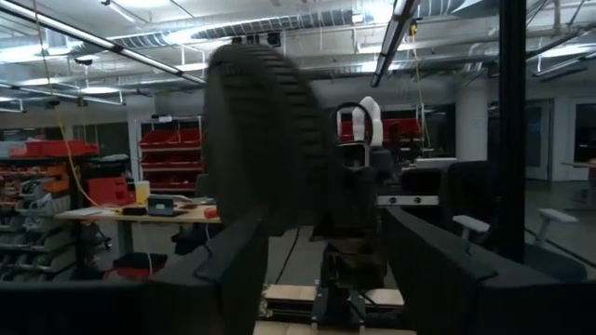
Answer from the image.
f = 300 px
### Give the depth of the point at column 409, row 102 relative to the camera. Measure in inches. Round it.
about 203 in

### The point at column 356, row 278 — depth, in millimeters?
about 356 mm

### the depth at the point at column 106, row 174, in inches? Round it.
about 118 in

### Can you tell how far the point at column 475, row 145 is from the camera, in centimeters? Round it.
about 495 cm

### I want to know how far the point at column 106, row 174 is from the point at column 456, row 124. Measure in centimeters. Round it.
about 506 cm

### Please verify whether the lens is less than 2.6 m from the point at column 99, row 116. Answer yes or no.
no

